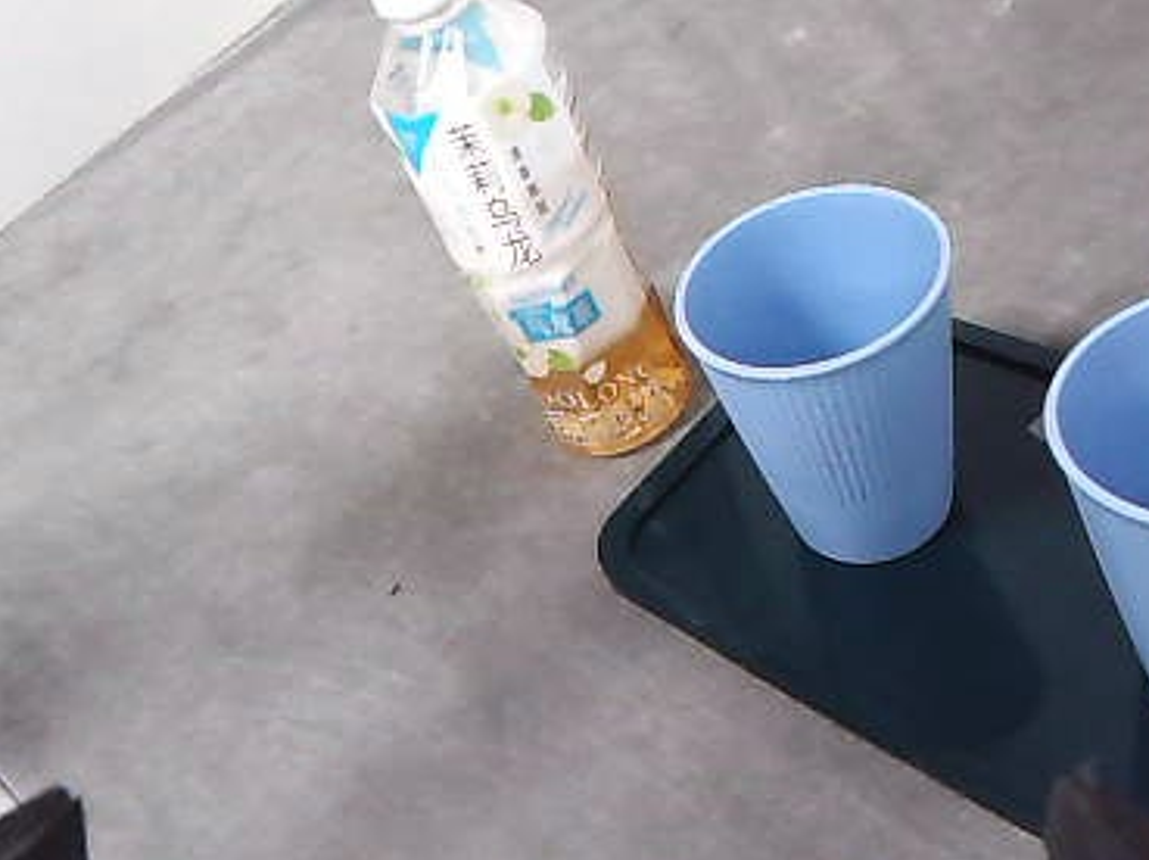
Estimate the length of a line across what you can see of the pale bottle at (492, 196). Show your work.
True size ≈ 5.8 cm
Edge pixels: (430, 223), (591, 154)
Size in pixels = √((591 - 430)² + (223 - 154)²) = 175 px
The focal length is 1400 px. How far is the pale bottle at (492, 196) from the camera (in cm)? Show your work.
Depth = focal length × true size / size in pixels = 1400 × 5.8 / 175 = 46.4 cm
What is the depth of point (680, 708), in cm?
46.5
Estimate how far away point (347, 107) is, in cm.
81.6
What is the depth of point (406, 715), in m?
0.505
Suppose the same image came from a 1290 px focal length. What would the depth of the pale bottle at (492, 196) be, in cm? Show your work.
Depth = focal length × true size / size in pixels = 1290 × 5.8 / 175 = 42.8 cm
